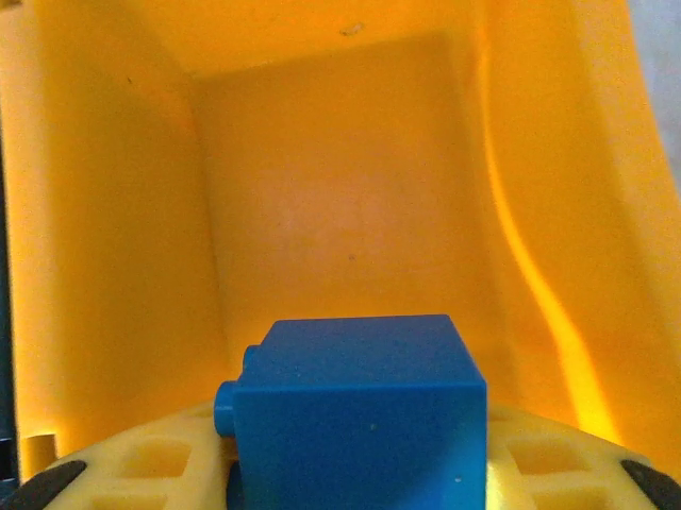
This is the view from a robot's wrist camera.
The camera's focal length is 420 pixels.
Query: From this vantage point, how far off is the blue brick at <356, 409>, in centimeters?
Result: roughly 6.2 centimeters
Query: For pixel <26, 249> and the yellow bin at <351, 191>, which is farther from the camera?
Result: the yellow bin at <351, 191>
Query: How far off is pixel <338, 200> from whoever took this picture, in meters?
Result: roughly 0.150 meters
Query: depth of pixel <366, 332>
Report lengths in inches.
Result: roughly 3.4 inches
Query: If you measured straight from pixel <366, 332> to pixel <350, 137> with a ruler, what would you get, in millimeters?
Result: roughly 89 millimeters
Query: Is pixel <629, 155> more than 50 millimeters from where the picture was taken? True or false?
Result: true
